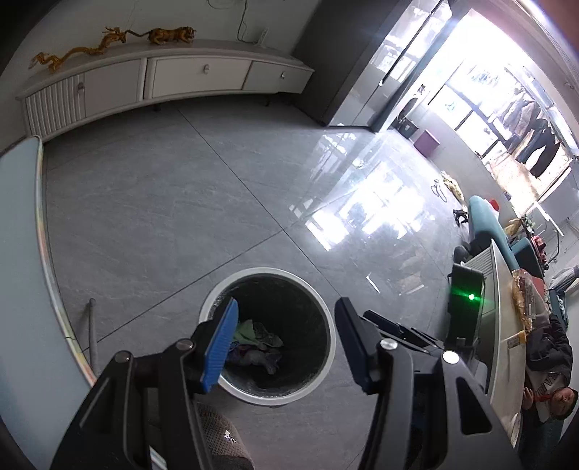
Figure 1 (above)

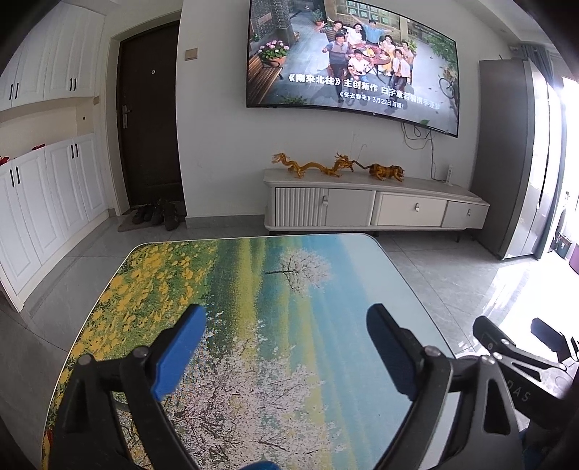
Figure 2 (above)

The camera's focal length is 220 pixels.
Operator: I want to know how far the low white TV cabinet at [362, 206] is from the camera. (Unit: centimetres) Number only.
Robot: 124.3
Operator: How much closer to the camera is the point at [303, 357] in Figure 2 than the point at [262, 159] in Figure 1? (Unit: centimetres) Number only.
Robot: 77.9
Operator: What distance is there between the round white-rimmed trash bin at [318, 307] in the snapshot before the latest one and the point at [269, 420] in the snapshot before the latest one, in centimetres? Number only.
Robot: 37.9
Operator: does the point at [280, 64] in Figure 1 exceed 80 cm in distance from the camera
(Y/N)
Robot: Y
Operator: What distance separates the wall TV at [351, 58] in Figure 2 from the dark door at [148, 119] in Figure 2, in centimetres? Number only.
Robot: 182.8
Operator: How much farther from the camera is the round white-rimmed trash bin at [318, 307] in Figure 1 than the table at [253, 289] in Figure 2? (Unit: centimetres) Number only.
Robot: 6.0
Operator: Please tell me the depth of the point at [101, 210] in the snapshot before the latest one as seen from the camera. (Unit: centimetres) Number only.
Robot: 56.4
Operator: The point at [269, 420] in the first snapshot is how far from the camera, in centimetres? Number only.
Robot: 46.4
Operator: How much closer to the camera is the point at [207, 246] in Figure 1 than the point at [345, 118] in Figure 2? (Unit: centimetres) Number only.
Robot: 54.0
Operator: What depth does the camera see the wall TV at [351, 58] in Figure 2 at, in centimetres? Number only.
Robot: 95.8
